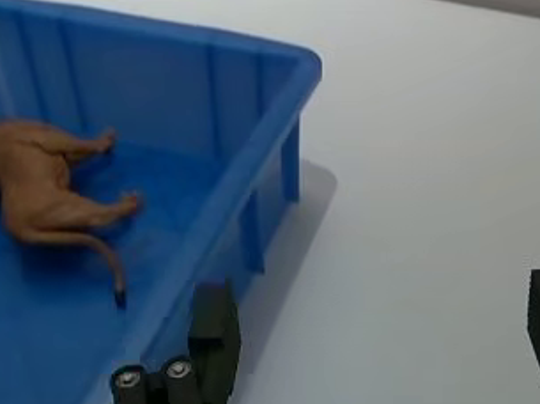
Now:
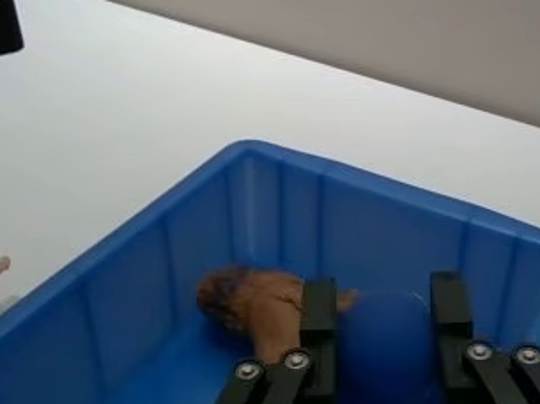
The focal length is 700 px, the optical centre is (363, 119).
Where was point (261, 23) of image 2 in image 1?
out of view
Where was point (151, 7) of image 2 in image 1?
out of view
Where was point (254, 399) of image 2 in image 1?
on the gripper
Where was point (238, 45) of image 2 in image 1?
out of view
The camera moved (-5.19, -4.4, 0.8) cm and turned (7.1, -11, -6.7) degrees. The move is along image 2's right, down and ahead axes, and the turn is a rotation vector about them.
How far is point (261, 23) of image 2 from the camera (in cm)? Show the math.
In image 1: out of view, so can't triangulate
Estimated depth ≈ 62.7 cm
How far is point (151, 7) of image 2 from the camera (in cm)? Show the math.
In image 1: out of view, so can't triangulate
Estimated depth ≈ 68.4 cm
